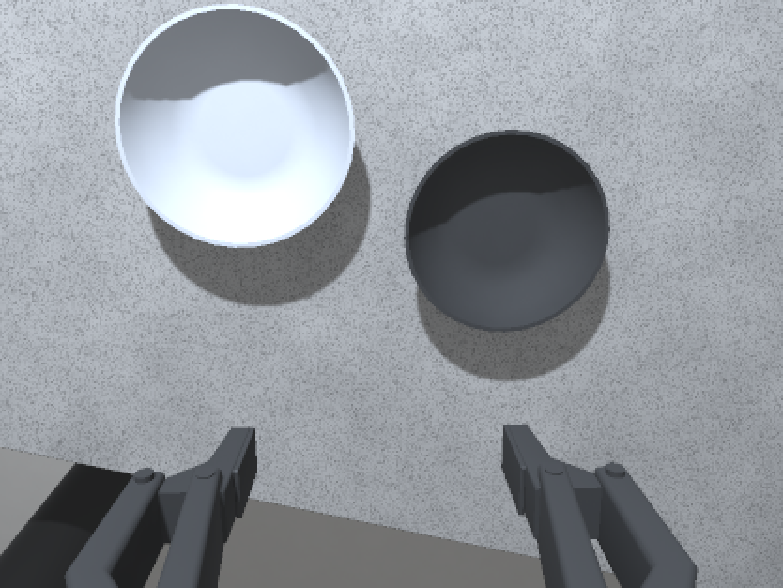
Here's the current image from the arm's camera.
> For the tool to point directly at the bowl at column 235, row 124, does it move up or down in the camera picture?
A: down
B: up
B: up
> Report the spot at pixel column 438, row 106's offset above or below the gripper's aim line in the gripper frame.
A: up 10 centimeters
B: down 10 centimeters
A: up 10 centimeters
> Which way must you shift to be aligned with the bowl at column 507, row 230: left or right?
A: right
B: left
A: right
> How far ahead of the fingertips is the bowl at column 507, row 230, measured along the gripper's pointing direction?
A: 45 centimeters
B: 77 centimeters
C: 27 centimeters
C: 27 centimeters
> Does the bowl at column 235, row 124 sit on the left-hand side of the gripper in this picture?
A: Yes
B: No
A: Yes
